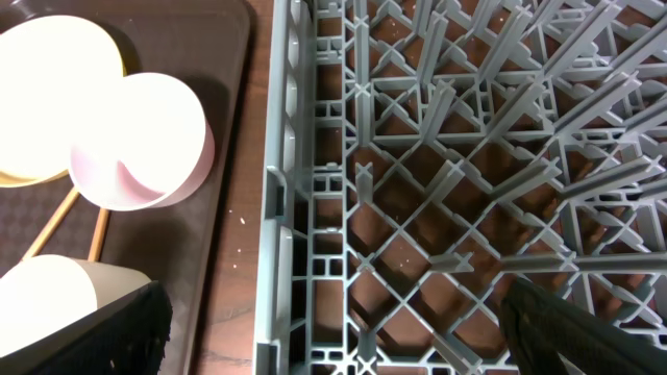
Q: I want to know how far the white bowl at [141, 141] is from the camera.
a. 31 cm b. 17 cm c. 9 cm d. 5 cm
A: a
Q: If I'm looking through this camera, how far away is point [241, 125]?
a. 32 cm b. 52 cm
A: a
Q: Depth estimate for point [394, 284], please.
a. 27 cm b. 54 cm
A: a
